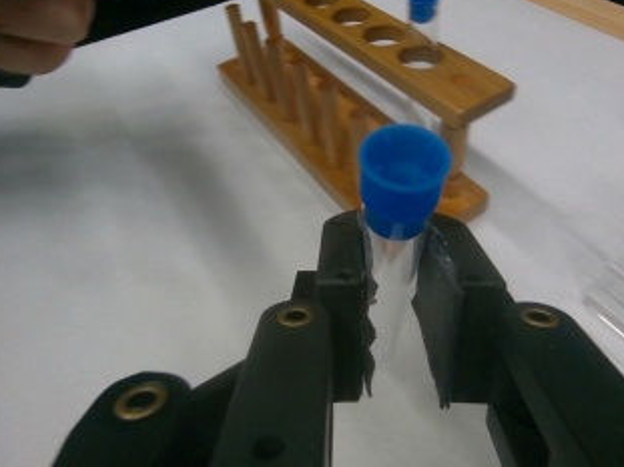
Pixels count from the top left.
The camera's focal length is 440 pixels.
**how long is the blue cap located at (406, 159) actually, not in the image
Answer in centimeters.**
1.9

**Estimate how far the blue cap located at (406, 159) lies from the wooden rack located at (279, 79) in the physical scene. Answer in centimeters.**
23.7

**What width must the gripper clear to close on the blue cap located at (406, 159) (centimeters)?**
1.1

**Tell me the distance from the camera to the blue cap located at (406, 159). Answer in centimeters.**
6.5

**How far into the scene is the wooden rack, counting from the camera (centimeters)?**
28.1

